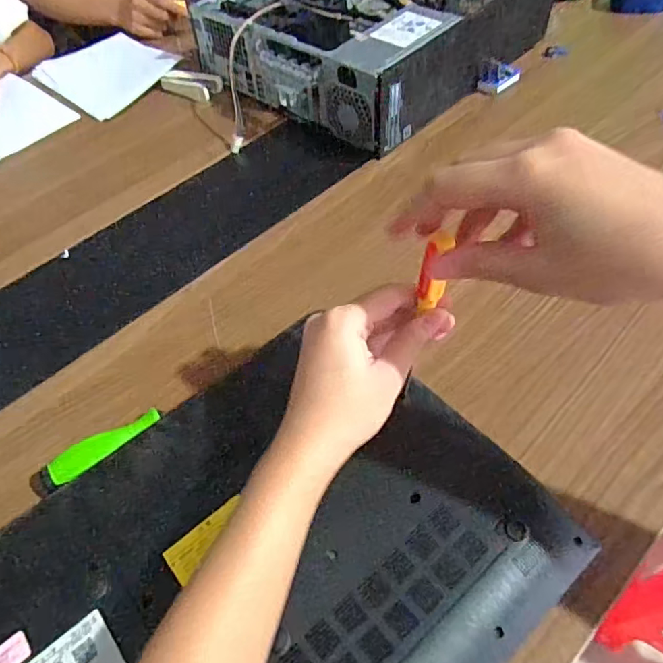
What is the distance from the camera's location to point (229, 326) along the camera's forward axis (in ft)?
1.616

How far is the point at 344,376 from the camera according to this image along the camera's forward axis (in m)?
0.294

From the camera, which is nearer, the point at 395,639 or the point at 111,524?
the point at 395,639

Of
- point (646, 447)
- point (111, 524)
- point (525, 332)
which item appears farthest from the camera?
point (525, 332)

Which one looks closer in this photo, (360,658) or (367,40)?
(360,658)

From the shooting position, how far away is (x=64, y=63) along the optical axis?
843 millimetres

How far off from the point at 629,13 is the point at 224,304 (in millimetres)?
799

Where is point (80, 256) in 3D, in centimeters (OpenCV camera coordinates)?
(-27.7, -8.2, 57.8)

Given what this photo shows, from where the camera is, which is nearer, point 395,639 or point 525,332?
point 395,639

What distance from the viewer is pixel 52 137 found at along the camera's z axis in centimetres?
71.6

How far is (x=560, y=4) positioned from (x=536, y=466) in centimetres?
81.4

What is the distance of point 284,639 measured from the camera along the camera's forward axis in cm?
30.0

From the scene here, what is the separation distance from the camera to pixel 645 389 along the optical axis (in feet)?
1.418

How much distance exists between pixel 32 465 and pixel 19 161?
0.460 m

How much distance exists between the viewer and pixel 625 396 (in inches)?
16.96

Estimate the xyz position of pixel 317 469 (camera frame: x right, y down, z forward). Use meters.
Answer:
(-0.008, 0.074, 0.283)

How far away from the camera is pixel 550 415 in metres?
0.425

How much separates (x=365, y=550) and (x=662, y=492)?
0.215m

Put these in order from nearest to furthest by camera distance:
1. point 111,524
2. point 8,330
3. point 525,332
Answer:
point 111,524
point 525,332
point 8,330

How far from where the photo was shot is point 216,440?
1.280ft

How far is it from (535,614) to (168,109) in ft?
2.370

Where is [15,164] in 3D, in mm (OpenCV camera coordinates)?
(-413, -217, 681)

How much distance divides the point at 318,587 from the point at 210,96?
2.174 ft
